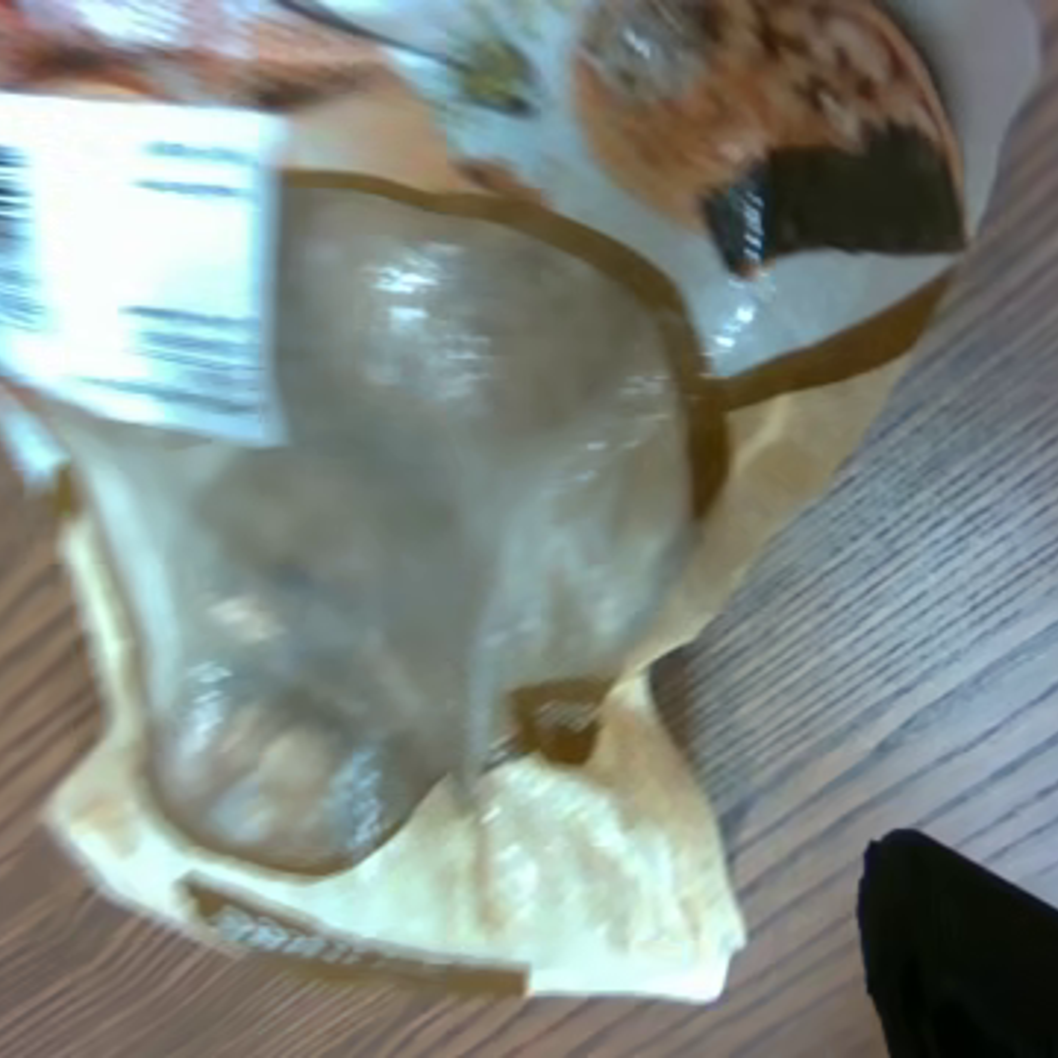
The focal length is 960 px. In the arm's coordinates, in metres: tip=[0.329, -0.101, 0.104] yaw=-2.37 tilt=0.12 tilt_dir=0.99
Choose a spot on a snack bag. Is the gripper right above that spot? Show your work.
Snack bag: at (436, 283)
Going straight down, the gripper lands at: (478, 616)
Gap right in the picture ~ -0.006 m
Gap up in the picture ~ 0.049 m
Picture right, in the arm's axes = (cos(yaw), sin(yaw)) = (cos(-2.37), sin(-2.37)) = (-0.717, -0.697)
Picture up, in the arm's axes = (-sin(yaw), cos(yaw)) = (0.697, -0.717)
Move = gap right * picture right + gap up * picture up = -0.006 * (-0.717, -0.697) + 0.049 * (0.697, -0.717) = (0.038, -0.031) m
Goal = tip + move = (0.329, -0.101) + (0.038, -0.031) = (0.367, -0.132) m
Length of the move = sqrt(0.038**2 + (-0.031)**2) = 0.049 m
Lined up (within 0.02 m)? 0.049 >= 0.02, so no
